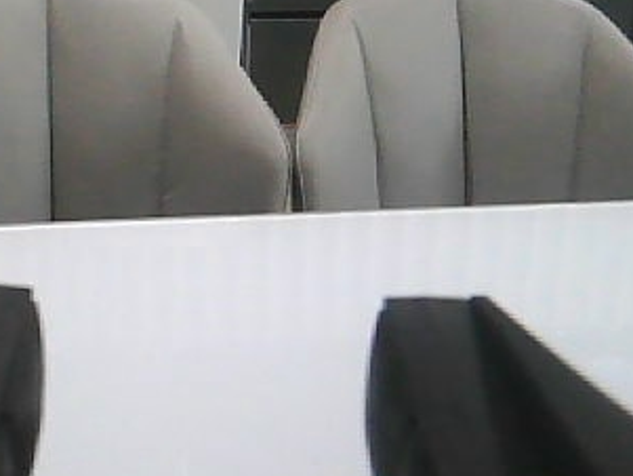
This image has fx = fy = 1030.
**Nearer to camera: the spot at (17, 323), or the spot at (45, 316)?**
It looks like the spot at (17, 323) is nearer.

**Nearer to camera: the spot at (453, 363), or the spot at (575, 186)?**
It looks like the spot at (453, 363) is nearer.

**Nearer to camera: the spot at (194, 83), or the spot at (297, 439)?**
It looks like the spot at (297, 439) is nearer.

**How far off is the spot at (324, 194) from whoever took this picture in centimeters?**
I'd estimate 114.2 centimetres.

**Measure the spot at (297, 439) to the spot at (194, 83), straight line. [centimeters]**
Estimated: 60.8 centimetres.

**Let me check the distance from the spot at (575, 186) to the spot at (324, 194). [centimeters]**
Approximately 33.0 centimetres.

